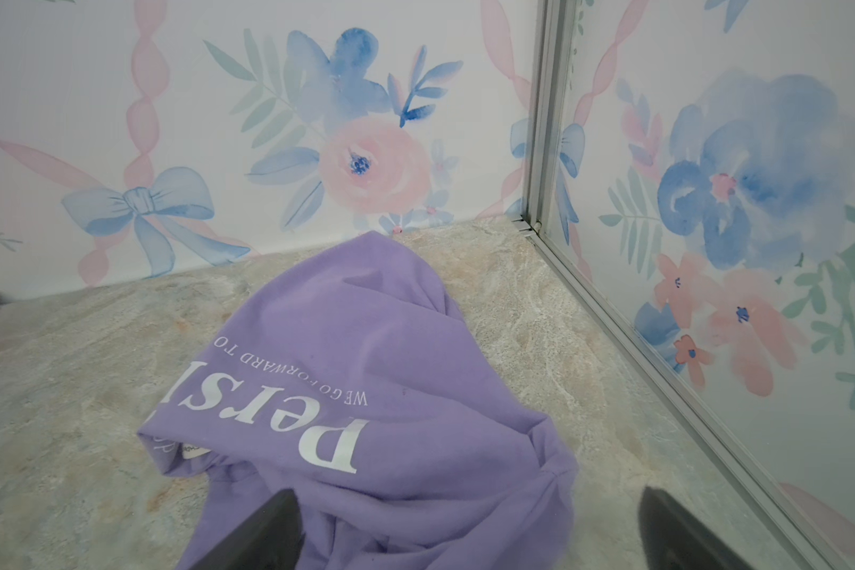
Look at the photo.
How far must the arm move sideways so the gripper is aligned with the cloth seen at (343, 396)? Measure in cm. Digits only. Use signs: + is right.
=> -9.1
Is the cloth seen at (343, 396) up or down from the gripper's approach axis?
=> down
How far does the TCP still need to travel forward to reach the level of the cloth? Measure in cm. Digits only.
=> 14.5
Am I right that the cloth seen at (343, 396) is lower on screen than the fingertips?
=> no
